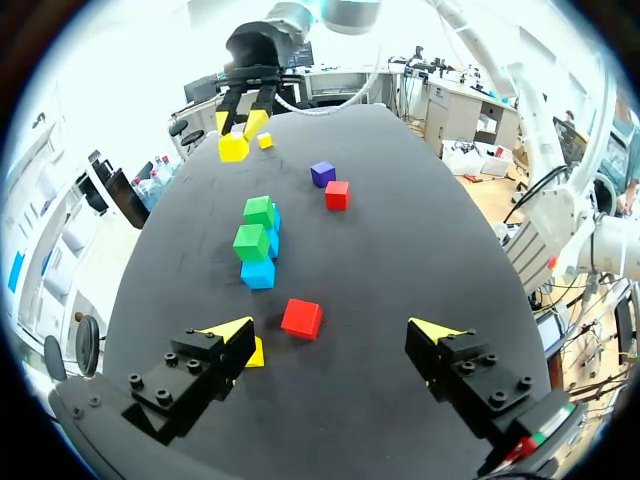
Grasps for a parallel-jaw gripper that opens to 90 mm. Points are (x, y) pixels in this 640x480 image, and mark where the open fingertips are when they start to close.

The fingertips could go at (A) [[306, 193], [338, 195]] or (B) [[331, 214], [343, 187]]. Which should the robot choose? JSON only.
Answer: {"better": "B", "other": "finger_hits_object"}

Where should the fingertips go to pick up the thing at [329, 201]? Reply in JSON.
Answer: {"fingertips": [[321, 198], [355, 200]]}

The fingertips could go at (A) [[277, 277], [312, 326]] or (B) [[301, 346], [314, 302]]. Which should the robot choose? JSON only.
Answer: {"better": "B", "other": "finger_hits_object"}

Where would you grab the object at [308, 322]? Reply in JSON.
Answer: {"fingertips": [[280, 317], [329, 328]]}

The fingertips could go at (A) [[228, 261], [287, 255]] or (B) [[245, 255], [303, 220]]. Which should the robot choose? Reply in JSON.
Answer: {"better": "A", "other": "finger_hits_object"}

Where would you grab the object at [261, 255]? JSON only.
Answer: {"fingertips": [[236, 260], [277, 257]]}

